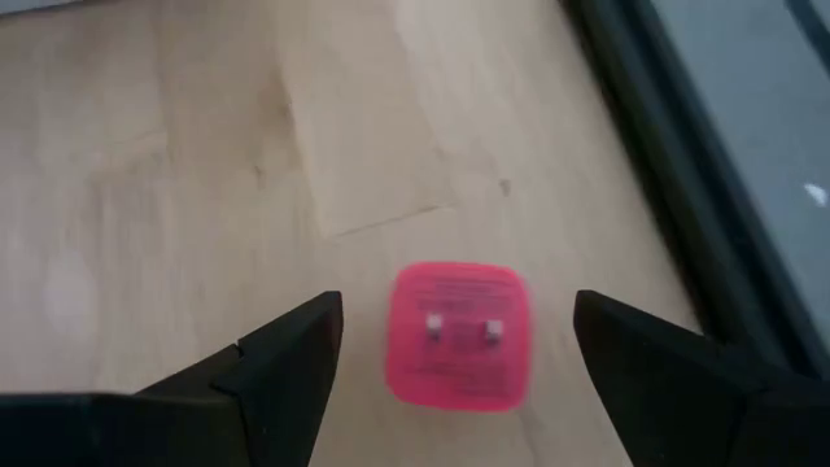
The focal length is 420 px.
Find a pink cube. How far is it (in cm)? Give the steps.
Pixel: (459, 334)
Opposite edges: (386, 332), (531, 340)
Size in pixels = √((531 − 386)² + (340 − 332)²) = 145 px
Physical size ≈ 3.4 cm
Distance from the camera = focal length × physical size / size in pixels = 420 × 3.4 / 145 = 9.8 cm
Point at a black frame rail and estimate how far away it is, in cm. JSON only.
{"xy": [675, 169], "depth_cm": 13.2}
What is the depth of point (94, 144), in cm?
15.4
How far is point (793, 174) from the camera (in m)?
0.15
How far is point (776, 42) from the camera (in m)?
0.16
